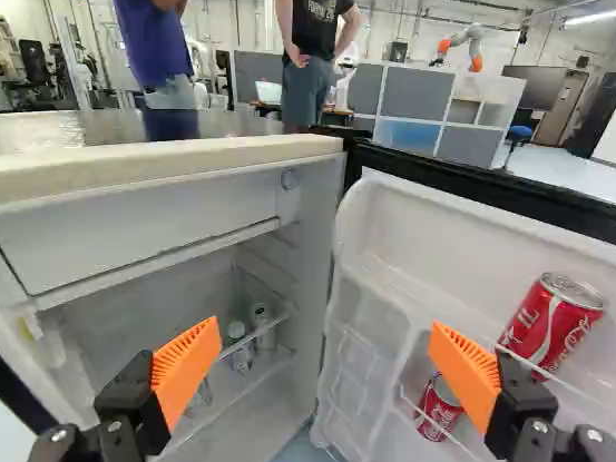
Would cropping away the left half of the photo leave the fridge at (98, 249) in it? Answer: no
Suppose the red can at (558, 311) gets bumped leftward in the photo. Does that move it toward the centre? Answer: yes
